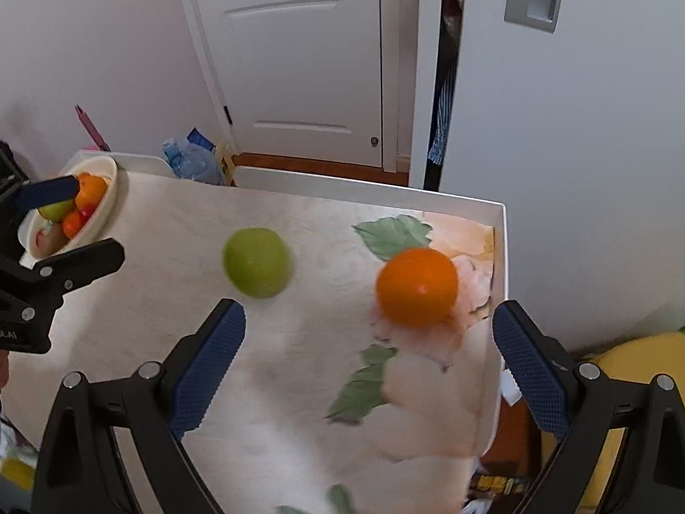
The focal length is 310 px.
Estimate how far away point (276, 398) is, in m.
0.191
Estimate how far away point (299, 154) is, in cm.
147.0
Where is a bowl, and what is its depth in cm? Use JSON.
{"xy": [103, 166], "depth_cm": 34.1}
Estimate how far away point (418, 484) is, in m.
0.147
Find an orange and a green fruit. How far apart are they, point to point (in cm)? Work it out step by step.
Orange: pixel (417, 284), depth ~ 19.9 cm
Green fruit: pixel (256, 254), depth ~ 21.9 cm
Offset across the image ~ 11.5 cm
Depth offset = 21.9 - 19.9 = 2.0 cm
Distance = sqrt(offset across the image**2 + depth offset**2) = sqrt(11.5**2 + 2.0**2) = 11.7 cm
